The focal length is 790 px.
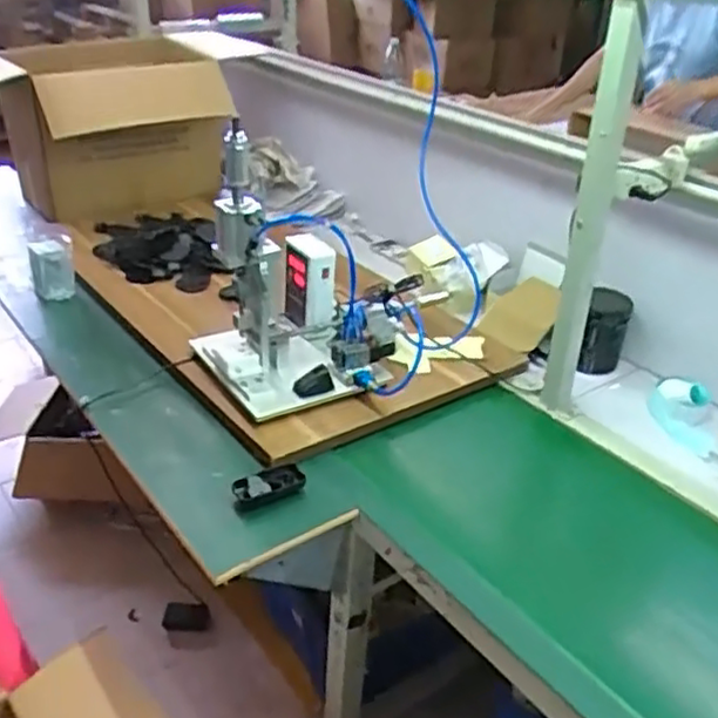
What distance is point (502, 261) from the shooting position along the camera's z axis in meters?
2.00

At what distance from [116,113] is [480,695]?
166.3 cm

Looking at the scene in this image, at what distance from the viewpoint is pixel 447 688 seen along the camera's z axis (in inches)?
66.58

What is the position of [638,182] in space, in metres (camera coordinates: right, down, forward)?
(0.509, -0.321, 1.435)

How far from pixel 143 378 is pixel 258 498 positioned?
1.273 ft

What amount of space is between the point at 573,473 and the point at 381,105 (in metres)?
1.37

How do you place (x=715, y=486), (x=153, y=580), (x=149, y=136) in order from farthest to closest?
1. (x=149, y=136)
2. (x=153, y=580)
3. (x=715, y=486)

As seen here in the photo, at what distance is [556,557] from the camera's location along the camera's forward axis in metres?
1.51

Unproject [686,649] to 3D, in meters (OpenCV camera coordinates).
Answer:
(0.518, 0.459, 1.244)

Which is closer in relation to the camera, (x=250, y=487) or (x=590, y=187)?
(x=250, y=487)

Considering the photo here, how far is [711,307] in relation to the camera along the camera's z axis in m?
1.78

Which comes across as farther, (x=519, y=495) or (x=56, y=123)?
(x=56, y=123)

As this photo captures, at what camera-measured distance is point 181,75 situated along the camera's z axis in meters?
2.07

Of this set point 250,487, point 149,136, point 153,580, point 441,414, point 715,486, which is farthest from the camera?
point 149,136

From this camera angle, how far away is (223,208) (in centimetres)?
128.3

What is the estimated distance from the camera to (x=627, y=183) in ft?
4.67

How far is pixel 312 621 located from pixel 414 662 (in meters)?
0.31

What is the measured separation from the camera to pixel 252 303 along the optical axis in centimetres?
139.5

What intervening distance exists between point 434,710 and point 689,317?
1051 millimetres

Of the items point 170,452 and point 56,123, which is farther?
point 56,123

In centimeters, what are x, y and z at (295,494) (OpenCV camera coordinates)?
(-9.7, 20.7, 119.4)

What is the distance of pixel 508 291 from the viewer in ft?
6.33

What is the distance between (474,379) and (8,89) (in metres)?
1.37
